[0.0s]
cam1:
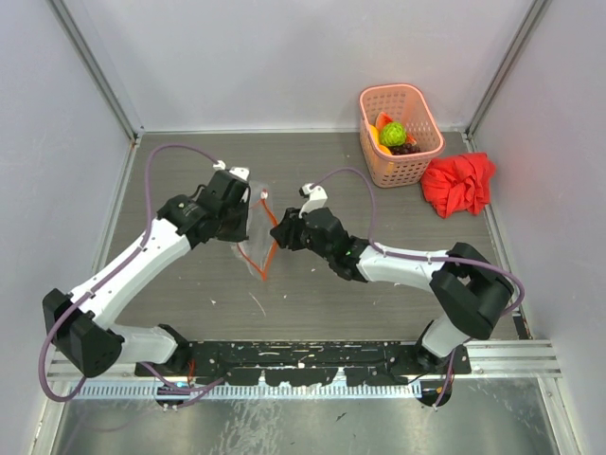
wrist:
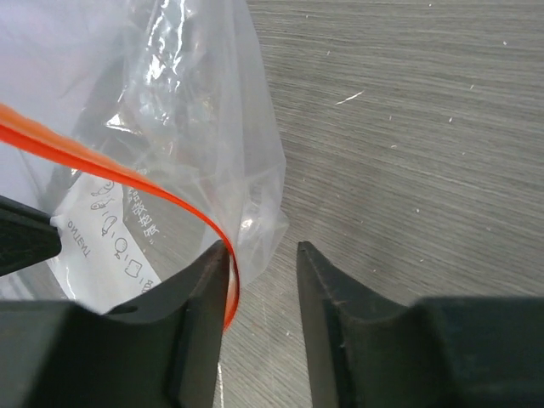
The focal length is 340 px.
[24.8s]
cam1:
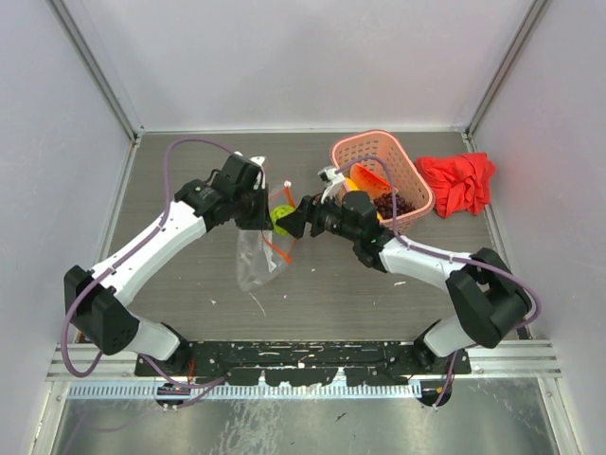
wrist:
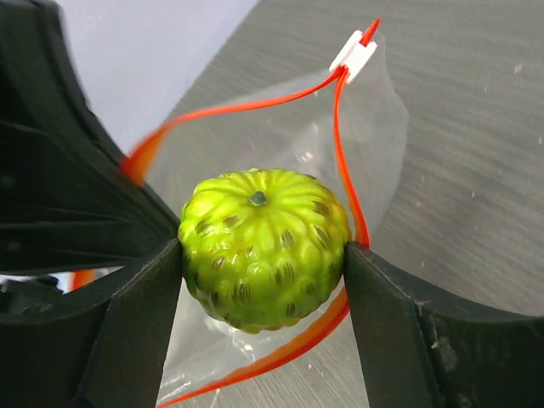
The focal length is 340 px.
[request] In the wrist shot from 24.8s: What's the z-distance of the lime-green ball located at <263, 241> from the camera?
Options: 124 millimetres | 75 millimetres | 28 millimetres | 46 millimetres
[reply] 124 millimetres
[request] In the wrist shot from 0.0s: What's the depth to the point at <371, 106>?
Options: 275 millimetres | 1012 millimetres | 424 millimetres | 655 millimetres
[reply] 275 millimetres
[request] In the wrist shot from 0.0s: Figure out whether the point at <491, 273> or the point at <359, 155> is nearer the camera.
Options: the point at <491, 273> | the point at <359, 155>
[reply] the point at <491, 273>
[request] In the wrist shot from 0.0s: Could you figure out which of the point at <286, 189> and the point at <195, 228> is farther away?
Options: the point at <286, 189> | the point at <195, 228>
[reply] the point at <195, 228>
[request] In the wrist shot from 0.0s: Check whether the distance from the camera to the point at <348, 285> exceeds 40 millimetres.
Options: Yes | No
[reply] Yes
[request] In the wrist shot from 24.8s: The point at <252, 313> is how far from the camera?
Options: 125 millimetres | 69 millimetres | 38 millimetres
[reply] 125 millimetres
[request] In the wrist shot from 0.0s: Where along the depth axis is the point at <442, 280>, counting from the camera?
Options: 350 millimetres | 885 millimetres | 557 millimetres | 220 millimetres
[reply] 220 millimetres
